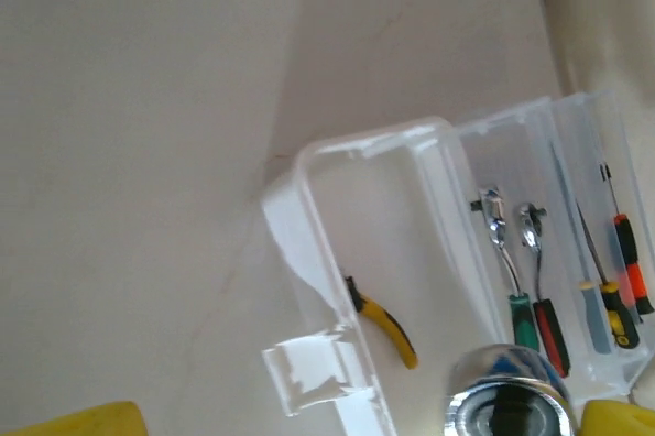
If the camera pans right, does the green wrench at [517, 314] leave the frame earlier or later than whatever is at the centre right now?
later
Moving the green wrench at [517, 314] away from the photo's centre by pulling: which side is the puller on, right or left?
right
